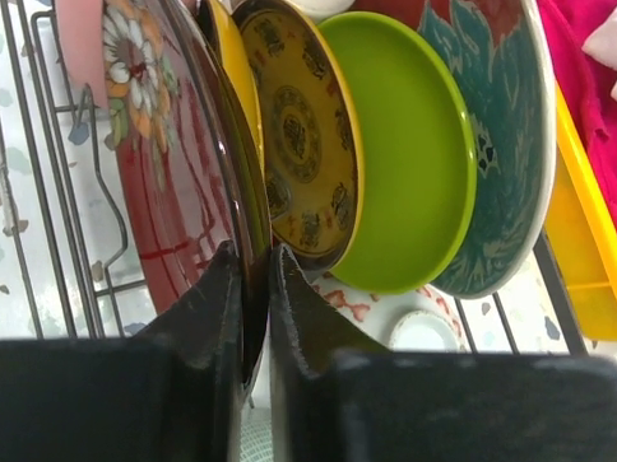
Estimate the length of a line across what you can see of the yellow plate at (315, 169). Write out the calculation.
Physical size ~ 12.9 cm
Edge pixels: (283, 0), (332, 266)
Apparent size = sqrt((332 - 283)**2 + (266 - 0)**2) = 270 px
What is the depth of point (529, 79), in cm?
17.4
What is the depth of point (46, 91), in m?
0.314
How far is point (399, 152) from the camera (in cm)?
25.1
